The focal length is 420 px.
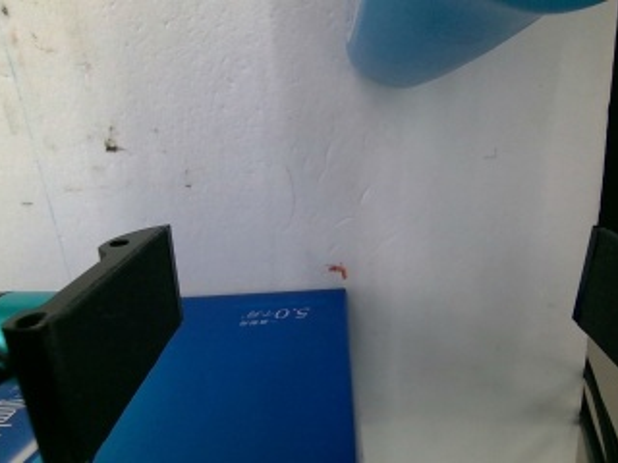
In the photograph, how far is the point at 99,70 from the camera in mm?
212

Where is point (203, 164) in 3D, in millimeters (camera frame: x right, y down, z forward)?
(-54, -35, 221)

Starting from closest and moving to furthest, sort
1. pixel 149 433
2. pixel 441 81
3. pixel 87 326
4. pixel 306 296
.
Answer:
pixel 87 326 < pixel 149 433 < pixel 441 81 < pixel 306 296

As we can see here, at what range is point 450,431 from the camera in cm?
25.7

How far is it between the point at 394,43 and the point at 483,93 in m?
0.110

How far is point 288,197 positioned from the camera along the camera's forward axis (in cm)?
22.4

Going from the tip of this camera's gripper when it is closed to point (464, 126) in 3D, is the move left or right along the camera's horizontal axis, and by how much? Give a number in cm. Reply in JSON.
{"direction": "right", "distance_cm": 6.1}

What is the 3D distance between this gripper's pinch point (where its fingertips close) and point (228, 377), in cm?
8.8

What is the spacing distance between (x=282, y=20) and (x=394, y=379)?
207mm

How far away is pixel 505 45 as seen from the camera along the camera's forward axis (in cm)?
19.8

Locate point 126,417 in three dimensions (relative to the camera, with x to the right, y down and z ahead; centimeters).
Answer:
(-6.2, 6.3, 14.5)

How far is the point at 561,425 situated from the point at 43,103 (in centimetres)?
34.9

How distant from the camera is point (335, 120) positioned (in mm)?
212

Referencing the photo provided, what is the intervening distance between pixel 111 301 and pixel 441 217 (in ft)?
0.599

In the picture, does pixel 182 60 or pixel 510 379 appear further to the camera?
pixel 510 379

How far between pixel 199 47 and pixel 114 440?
172mm

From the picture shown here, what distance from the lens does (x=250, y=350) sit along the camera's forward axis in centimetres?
18.0

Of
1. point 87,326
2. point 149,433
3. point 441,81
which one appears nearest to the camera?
point 87,326

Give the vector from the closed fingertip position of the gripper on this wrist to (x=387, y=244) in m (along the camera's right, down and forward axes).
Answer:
(0.025, 0.001, 0.116)

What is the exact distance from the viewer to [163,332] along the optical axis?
0.306ft

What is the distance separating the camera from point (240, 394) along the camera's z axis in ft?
0.502

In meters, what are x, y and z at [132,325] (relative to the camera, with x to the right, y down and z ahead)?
(-0.033, 0.018, 0.081)

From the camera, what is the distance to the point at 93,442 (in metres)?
0.069

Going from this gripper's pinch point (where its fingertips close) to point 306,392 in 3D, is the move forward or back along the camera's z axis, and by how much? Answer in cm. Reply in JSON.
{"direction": "forward", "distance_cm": 3.9}

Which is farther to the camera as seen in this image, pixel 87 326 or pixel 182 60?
pixel 182 60

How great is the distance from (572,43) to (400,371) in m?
0.199

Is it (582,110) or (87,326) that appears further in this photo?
(582,110)
